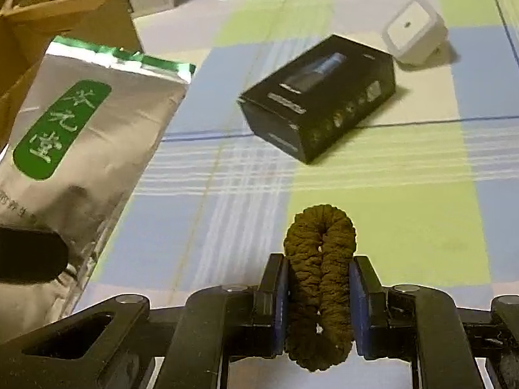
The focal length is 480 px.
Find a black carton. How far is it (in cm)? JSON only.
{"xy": [310, 101], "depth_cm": 40.8}
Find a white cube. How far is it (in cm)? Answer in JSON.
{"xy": [417, 31], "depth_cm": 47.4}
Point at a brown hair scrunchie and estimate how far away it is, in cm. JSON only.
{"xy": [320, 237], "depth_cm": 14.1}
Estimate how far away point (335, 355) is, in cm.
11.7
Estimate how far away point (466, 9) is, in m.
0.579
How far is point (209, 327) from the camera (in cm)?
7.8
